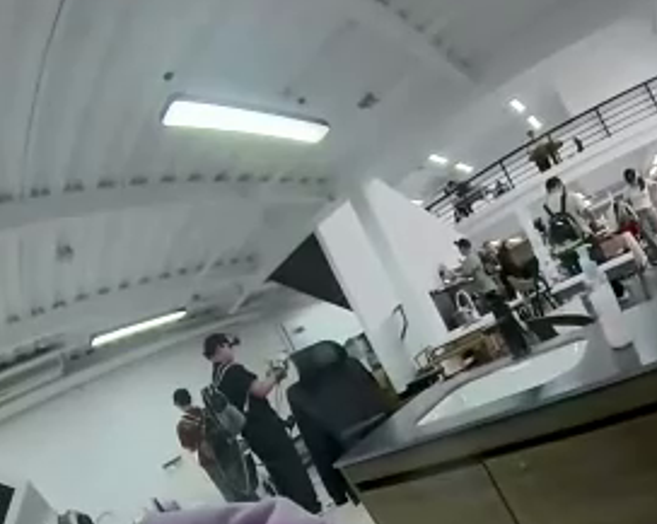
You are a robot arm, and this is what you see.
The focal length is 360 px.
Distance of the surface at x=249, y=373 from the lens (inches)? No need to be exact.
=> Estimated at 117in.
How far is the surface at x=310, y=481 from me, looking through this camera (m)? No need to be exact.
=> It's roughly 2.88m from the lens.
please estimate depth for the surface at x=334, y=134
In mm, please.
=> 3550mm.
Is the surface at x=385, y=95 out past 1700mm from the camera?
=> yes
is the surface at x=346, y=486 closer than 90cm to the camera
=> no
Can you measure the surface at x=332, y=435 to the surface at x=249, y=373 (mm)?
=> I get 1489mm.
